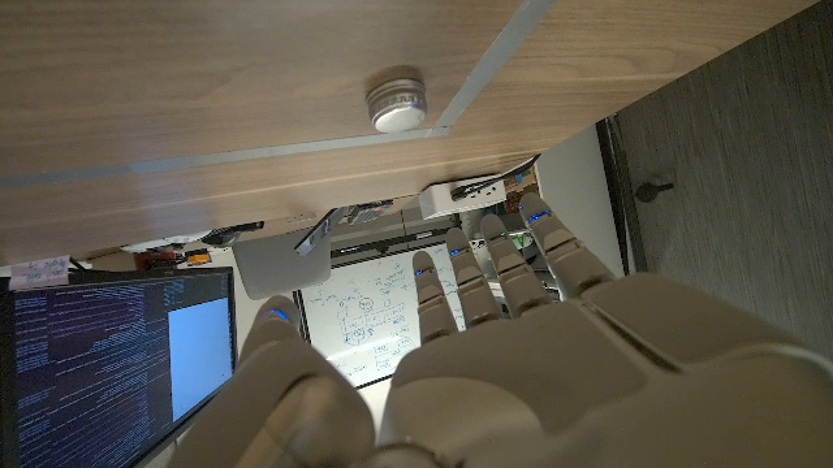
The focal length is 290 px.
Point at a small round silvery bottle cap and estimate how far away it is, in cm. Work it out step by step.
Location: (397, 105)
Endpoints: (369, 110), (424, 101)
Span in pixels = √((424 - 369)² + (110 - 101)²) = 56 px
Physical span ≈ 3.4 cm
Distance = focal length · physical span / span in pixels = 290 · 3.4 / 56 = 17.6 cm
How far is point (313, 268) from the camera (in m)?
1.593
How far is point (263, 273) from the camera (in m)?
1.472
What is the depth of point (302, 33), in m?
0.121
